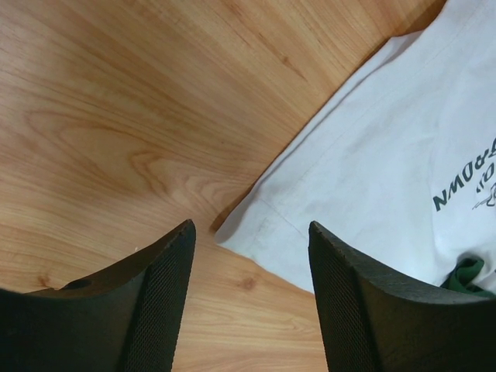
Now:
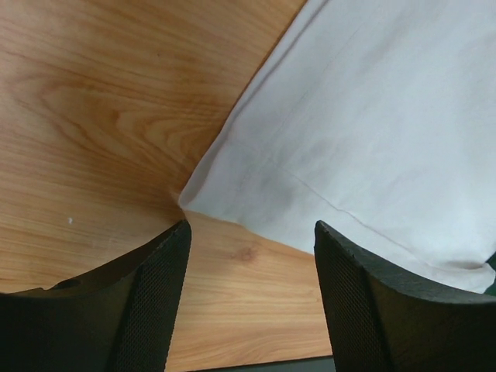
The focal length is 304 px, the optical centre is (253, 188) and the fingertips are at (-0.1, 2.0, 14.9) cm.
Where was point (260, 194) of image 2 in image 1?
[269, 238]
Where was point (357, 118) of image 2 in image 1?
[338, 187]
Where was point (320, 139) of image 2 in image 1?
[313, 201]
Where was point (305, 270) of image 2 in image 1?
[288, 300]
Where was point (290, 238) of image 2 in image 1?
[284, 272]
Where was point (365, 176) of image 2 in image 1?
[340, 227]
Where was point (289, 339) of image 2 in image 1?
[268, 363]
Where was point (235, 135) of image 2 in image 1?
[260, 195]
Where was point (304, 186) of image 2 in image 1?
[298, 233]
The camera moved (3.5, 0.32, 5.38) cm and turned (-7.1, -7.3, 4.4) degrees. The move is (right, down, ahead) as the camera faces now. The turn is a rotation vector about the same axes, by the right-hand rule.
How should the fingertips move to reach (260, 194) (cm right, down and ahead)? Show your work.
In image 1: (269, 238)
Lens distortion: small
With the camera's turn undone = (269, 238) rotated by (7.1, 7.3, -4.4) degrees = (310, 197)
Disparity in x = 310 - 260 = 50 px
Pixels from centre = 310 - 253 = 57 px
Depth = (focal length * move right - pixels from centre * move ahead) / disparity = (304 * 3.5 - 57 * 5.38) / 50 = (1064 - 306.66) / 50 = 757.34 / 50 = 15.1 cm
Right of the camera = (x - centre x) * depth / focal length = (260 - 253) * 15.1 / 304 = 0.3 cm
Down from the camera = (y - centre y) * depth / focal length = (194 - 188) * 15.1 / 304 = 0.3 cm
From the fingertips = (right, down, depth) - fingertips = (0.3, 0.3, 15.1) - (-0.1, 2.0, 14.9) = (0.4, -1.7, 0.2) cm
Between the fingers? maybe
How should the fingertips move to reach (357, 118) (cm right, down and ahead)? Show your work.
In image 1: (338, 187)
Lens distortion: small
With the camera's turn undone = (338, 187) rotated by (7.1, 7.3, -4.4) degrees = (381, 140)
Disparity in x = 381 - 357 = 24 px
Pixels from centre = 381 - 253 = 128 px
Depth = (focal length * move right - pixels from centre * move ahead) / disparity = (304 * 3.5 - 128 * 5.38) / 24 = (1064 - 688.64) / 24 = 375.36 / 24 = 15.6 cm
Right of the camera = (x - centre x) * depth / focal length = (357 - 253) * 15.6 / 304 = 5.3 cm
Down from the camera = (y - centre y) * depth / focal length = (118 - 188) * 15.6 / 304 = -3.6 cm
From the fingertips = (right, down, depth) - fingertips = (5.3, -3.6, 15.6) - (-0.1, 2.0, 14.9) = (5.4, -5.6, 0.7) cm
Between the fingers? no
